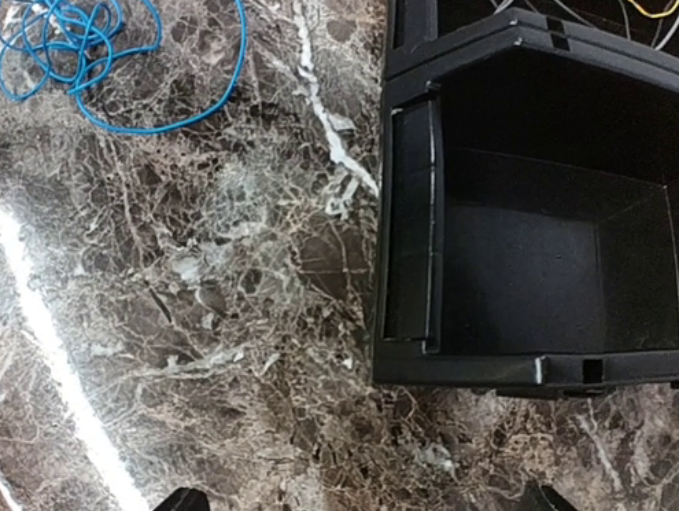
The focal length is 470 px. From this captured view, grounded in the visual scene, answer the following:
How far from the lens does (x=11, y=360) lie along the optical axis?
174 millimetres

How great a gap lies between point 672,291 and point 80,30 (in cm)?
35.6

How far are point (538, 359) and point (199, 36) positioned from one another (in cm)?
22.0

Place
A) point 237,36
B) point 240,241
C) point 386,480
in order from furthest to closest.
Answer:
point 237,36, point 240,241, point 386,480

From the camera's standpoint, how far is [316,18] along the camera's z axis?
0.761 ft

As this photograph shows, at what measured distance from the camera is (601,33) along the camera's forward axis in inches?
5.78

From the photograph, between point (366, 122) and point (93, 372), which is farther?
point (366, 122)

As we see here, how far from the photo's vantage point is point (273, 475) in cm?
17.3

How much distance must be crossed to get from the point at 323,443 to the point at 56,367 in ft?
0.394

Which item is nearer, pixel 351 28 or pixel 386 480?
pixel 386 480

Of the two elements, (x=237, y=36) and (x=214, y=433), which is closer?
(x=214, y=433)

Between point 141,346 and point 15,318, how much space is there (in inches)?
2.64

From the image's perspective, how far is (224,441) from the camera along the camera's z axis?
0.573 ft

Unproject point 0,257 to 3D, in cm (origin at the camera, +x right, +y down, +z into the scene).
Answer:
(-16.3, -0.1, 18.6)

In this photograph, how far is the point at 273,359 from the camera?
0.608 ft

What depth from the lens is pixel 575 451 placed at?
0.183 m

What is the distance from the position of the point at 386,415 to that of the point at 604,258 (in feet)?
0.427

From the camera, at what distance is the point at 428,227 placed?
15.8cm

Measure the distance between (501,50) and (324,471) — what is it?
0.172 meters

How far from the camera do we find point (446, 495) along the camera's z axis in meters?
0.175

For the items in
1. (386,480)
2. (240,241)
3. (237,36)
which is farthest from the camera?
(237,36)

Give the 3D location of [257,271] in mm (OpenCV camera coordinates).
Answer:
(-34, 6, 194)

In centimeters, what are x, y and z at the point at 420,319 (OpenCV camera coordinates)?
(2.6, 2.1, 15.1)
